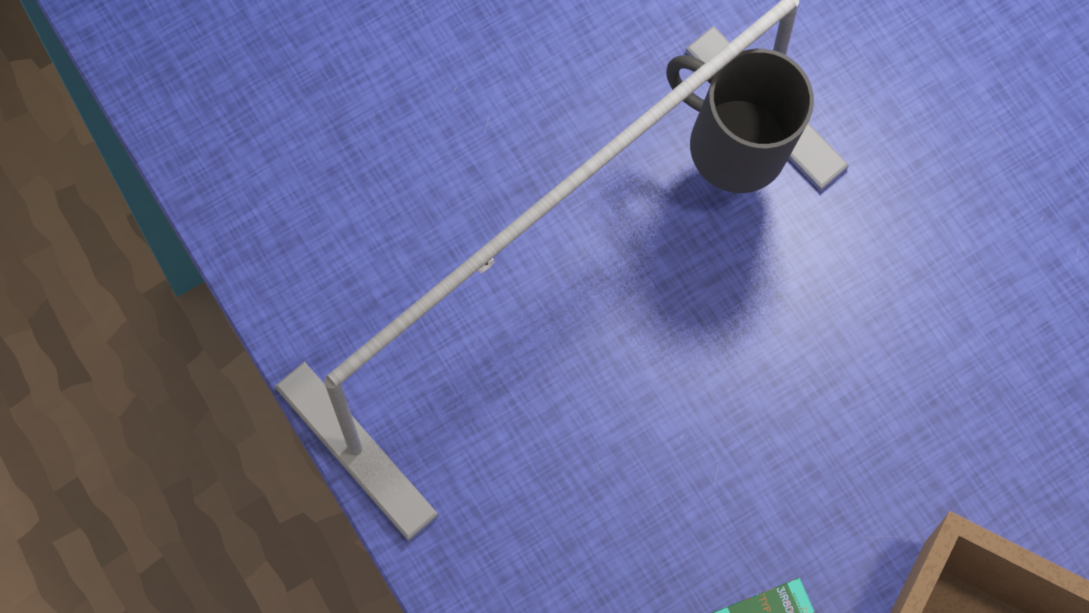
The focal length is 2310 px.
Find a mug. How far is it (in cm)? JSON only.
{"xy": [752, 112], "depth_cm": 176.9}
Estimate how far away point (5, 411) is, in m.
2.690
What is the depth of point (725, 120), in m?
1.766
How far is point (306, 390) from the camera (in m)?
1.785
